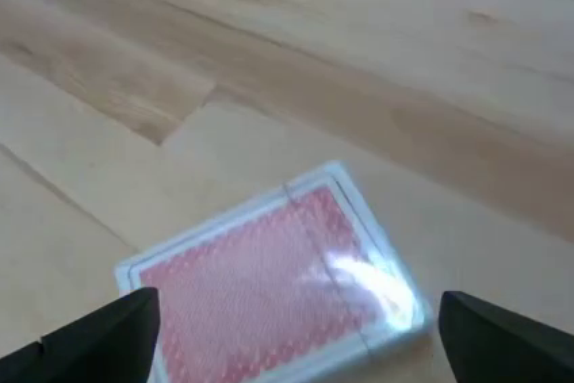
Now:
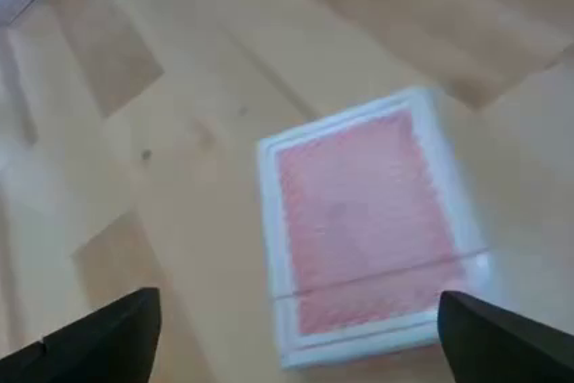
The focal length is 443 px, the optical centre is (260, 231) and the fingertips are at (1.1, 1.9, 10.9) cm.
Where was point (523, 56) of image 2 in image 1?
[186, 97]
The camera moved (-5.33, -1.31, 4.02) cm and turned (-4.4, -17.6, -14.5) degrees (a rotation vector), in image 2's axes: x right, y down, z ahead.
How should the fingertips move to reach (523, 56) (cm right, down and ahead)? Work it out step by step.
In image 1: (186, 97)
Lens distortion: small
Corrected for the turn = (186, 97) rotated by (4.4, 17.6, 14.5) degrees = (363, 60)
Parallax in x = 363 - 523 = -160 px
Pixels from centre = 363 - 260 = 103 px
Depth = (focal length · move right - pixels from centre · move ahead) / parallax = (443 · (-5.33) - 103 · 4.02) / (-160) = (-2361.19 - 414.06) / (-160) = -2775.25 / (-160) = 17.3 cm
Right of the camera = (x - centre x) · depth / focal length = (523 - 260) · 17.3 / 443 = 10.3 cm
Down from the camera = (y - centre y) · depth / focal length = (56 - 231) · 17.3 / 443 = -6.8 cm
From the fingertips = (right, down, depth) - fingertips = (10.3, -6.8, 17.3) - (1.1, 1.9, 10.9) = (9.2, -8.7, 6.4) cm
Would closing now pinch that exact spot? no
